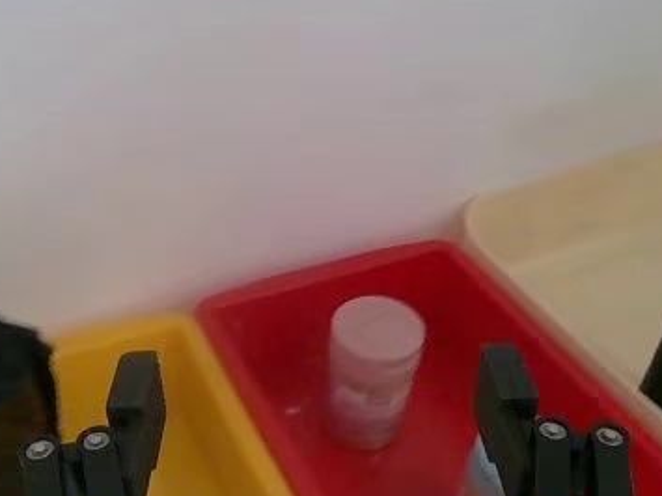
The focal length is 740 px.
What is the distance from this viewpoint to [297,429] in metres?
0.452

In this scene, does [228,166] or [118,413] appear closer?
[118,413]

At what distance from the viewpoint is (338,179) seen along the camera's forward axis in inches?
17.73

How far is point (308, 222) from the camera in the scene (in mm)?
454

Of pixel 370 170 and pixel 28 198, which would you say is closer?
pixel 28 198

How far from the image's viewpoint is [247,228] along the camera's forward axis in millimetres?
426

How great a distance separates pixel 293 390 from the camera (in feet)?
1.560

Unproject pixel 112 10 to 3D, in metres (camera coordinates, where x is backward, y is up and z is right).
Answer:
(-0.316, 0.100, -0.093)

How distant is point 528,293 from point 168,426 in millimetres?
239

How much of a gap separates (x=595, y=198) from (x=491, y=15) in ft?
0.750

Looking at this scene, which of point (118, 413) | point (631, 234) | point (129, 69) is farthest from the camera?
point (631, 234)

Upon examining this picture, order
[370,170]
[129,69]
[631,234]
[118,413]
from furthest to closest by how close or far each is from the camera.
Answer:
[631,234] > [370,170] > [129,69] > [118,413]

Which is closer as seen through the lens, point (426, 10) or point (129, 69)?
point (129, 69)

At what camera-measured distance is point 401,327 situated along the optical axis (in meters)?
0.415

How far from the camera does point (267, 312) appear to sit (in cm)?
45.4

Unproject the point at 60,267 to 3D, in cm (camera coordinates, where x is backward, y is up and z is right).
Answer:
(-37.3, -1.0, -13.9)

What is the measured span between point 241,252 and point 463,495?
0.184 metres

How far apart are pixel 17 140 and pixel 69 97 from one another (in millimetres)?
30

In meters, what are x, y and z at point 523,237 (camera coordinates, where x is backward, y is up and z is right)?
(-0.593, 0.007, 0.152)

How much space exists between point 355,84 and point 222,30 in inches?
3.67

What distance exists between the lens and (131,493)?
0.483 ft

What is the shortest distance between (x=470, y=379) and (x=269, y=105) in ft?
0.776

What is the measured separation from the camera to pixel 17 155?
32.5cm
